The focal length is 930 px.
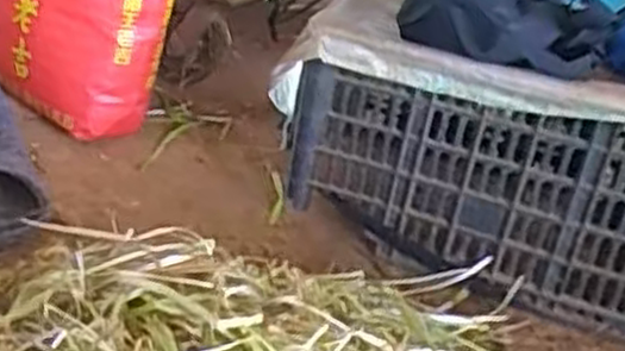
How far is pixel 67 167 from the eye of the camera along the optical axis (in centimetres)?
127.8

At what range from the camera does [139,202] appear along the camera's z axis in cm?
124.0

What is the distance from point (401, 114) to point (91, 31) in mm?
454

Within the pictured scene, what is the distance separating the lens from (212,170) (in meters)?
1.361

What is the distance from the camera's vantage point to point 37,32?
130.5 cm

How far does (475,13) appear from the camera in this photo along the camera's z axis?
1078 millimetres

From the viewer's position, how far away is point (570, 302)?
3.865 ft

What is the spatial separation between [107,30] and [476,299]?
0.608 metres

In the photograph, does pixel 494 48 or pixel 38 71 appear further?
pixel 38 71

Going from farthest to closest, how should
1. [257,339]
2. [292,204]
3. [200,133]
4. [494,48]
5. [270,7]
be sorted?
[270,7], [200,133], [292,204], [494,48], [257,339]

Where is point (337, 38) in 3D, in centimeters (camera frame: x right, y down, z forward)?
(2.9, -16.1, 108.7)

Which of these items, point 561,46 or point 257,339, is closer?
point 257,339

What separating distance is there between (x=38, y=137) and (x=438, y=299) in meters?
0.606

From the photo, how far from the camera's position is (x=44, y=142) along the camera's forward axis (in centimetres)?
131.4

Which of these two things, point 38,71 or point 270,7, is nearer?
point 38,71

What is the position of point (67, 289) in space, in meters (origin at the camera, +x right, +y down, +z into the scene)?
(-0.192, 0.090, 0.716)

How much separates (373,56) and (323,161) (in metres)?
0.166

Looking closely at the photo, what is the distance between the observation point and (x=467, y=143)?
44.65 inches

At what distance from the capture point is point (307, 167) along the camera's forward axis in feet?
3.943

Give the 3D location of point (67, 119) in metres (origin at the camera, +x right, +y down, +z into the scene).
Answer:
(-0.357, -0.081, 1.317)

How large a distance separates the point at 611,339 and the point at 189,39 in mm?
784

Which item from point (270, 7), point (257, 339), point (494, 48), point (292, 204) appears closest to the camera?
point (257, 339)

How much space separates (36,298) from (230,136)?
2.535 feet
